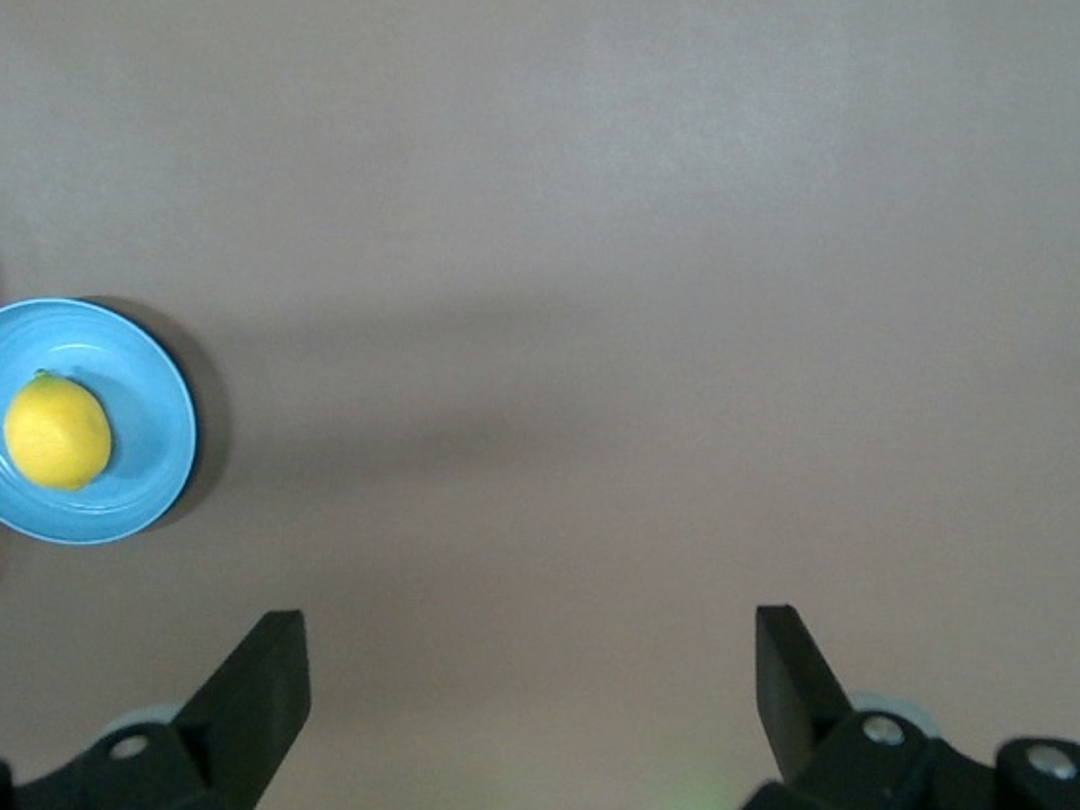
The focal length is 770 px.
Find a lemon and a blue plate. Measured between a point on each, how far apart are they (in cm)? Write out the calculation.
Lemon: pixel (60, 432), depth ≈ 55.1 cm
Blue plate: pixel (142, 403), depth ≈ 59.7 cm
Difference in the image plane ≈ 3.9 cm
Depth difference = 59.7 - 55.1 = 4.6 cm
Distance = √(difference in the image plane² + depth difference²) = √(3.9² + 4.6²) = 6.0 cm
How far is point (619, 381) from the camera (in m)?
0.609
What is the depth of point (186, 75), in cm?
56.4
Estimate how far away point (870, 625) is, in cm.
65.1
